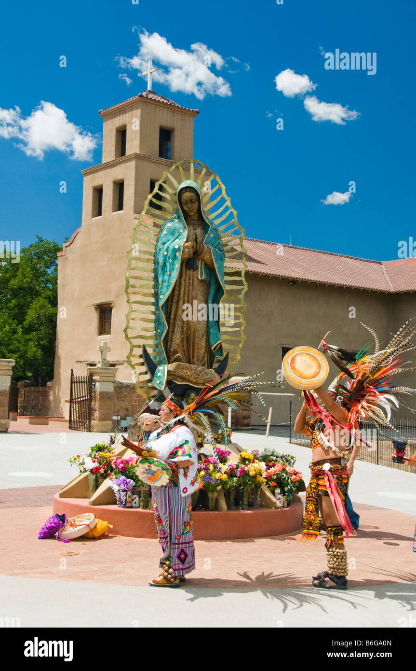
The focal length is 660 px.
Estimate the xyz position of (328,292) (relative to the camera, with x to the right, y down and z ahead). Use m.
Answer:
(5.70, -2.01, 31.28)

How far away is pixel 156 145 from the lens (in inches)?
1179

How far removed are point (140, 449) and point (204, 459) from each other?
2.67 meters

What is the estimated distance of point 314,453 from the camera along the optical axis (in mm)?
6258

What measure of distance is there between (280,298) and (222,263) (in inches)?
787

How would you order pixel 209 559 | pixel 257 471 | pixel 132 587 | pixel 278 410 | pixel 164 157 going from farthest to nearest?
1. pixel 164 157
2. pixel 278 410
3. pixel 257 471
4. pixel 209 559
5. pixel 132 587

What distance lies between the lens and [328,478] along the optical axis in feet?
20.0

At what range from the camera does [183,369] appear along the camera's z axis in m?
9.27

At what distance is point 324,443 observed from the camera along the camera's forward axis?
20.3ft

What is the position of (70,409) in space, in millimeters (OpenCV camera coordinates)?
(-4918, 2632, 23781)

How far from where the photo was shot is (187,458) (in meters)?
5.77

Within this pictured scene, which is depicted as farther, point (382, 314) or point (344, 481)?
point (382, 314)

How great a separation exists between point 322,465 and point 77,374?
26.4 m

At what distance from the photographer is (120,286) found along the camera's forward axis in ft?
95.6

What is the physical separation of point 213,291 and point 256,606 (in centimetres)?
543

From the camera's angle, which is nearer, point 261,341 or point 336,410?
point 336,410

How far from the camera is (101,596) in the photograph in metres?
5.29

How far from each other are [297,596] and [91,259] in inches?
1064

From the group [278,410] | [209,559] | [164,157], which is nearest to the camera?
[209,559]

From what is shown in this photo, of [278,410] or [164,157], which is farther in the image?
[164,157]

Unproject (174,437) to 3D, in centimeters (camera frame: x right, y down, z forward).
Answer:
(-30, 90, 587)

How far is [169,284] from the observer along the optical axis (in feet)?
31.0

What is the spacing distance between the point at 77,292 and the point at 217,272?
914 inches
